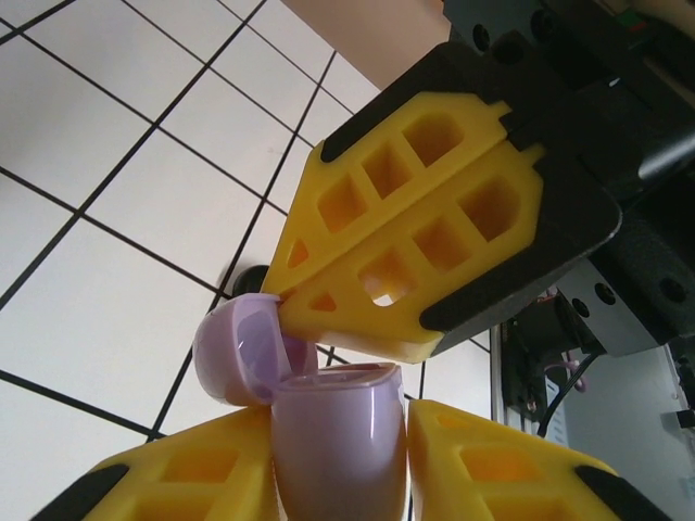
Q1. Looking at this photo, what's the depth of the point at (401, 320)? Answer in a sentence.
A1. Looking through the camera, the point at (401, 320) is about 8.3 cm away.

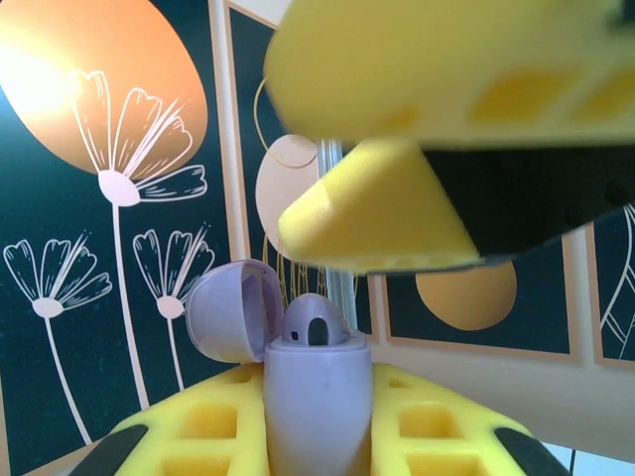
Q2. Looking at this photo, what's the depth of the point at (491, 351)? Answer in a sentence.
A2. Looking through the camera, the point at (491, 351) is about 67.7 cm away.

